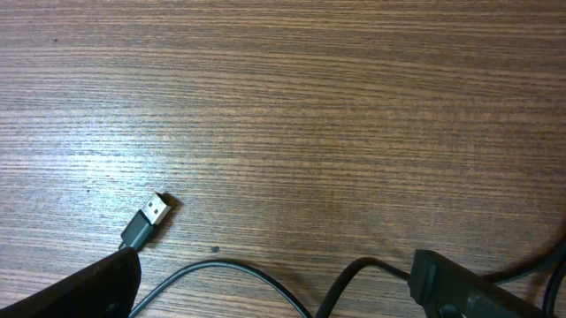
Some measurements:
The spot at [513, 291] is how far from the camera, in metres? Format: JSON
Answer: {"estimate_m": 0.129}
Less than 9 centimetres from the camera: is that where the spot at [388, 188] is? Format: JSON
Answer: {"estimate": false}
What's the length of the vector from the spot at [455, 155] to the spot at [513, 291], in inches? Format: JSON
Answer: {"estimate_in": 2.6}
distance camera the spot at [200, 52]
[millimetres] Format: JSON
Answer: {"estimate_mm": 160}
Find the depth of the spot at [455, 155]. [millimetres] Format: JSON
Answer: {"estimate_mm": 138}
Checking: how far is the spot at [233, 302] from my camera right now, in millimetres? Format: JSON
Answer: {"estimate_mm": 144}
